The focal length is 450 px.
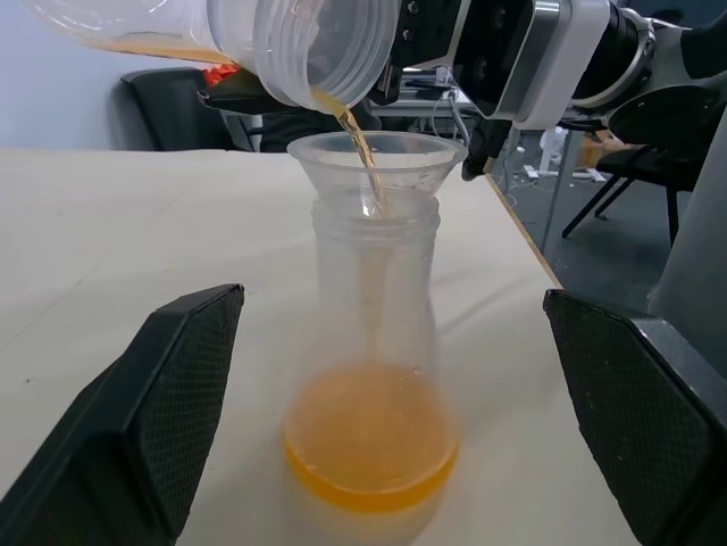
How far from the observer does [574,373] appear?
0.293 ft

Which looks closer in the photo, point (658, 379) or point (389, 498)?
point (658, 379)

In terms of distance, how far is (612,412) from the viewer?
2.92 inches

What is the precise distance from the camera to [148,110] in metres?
0.931

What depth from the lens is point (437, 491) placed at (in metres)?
0.201

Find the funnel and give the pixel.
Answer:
(379, 158)

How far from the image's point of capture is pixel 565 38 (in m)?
0.139

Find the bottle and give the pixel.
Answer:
(373, 374)

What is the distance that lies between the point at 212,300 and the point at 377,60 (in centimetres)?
11.2

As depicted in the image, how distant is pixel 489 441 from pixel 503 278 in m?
0.178

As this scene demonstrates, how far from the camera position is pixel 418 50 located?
0.165 m

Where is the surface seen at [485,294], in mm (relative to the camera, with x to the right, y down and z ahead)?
(95, 16, 349)

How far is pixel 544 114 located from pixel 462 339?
173 millimetres

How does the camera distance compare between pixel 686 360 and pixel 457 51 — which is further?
pixel 457 51

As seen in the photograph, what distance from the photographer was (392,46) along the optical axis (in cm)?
15.6

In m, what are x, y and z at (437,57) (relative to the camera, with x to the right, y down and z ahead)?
(0.028, -0.082, 0.169)

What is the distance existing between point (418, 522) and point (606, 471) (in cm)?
13.5

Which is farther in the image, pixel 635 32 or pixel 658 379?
pixel 635 32

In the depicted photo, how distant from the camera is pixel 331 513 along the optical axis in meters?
0.191
